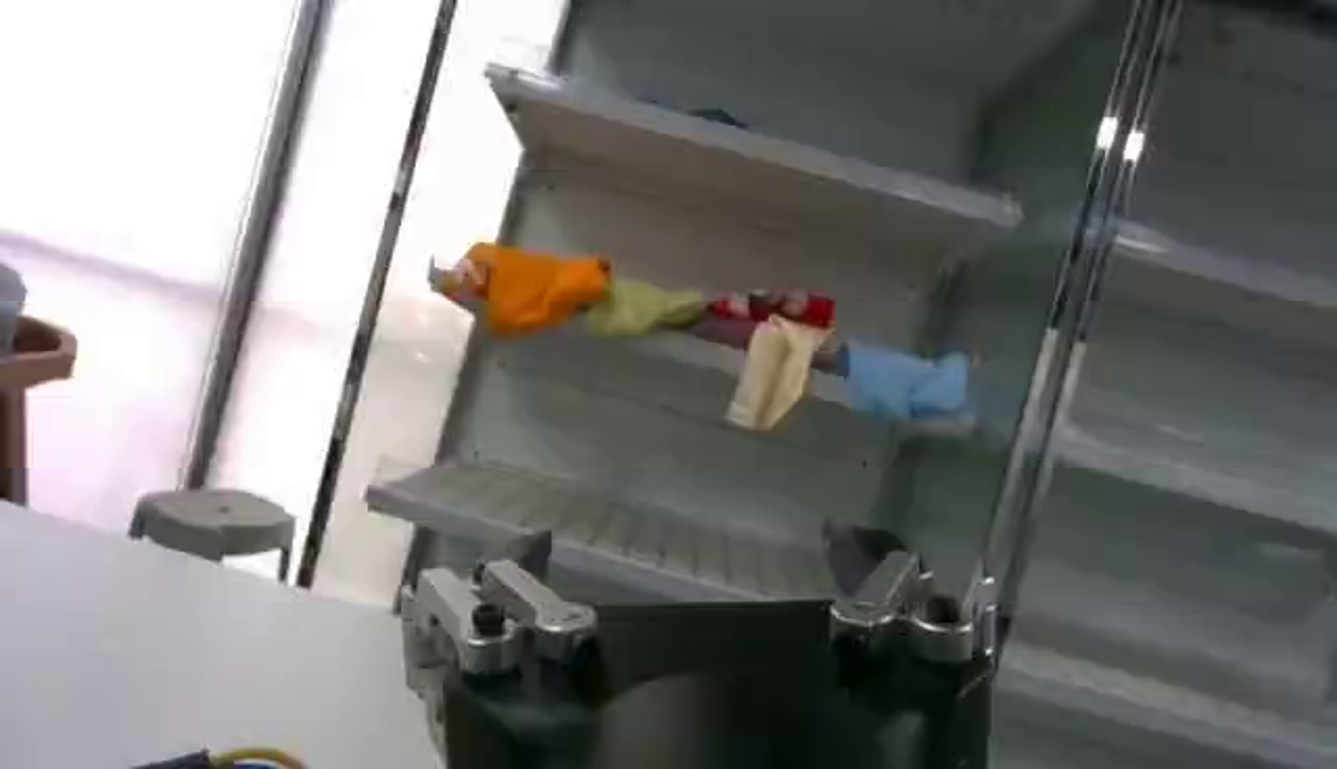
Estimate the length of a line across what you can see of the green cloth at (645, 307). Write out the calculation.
Actual span: about 17.1 cm
Opposite edges: (594, 307), (705, 307)
Span in pixels = 705 - 594 = 111 px
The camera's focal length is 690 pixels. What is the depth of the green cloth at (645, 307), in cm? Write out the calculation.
Distance from the camera = focal length * actual span / span in pixels = 690 * 17.1 / 111 = 106.3 cm
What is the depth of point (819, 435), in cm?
141.4
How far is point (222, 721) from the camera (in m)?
0.37
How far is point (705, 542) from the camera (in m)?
1.29
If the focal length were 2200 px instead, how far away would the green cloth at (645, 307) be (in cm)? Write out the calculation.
Distance from the camera = focal length * actual span / span in pixels = 2200 * 17.1 / 111 = 338.9 cm
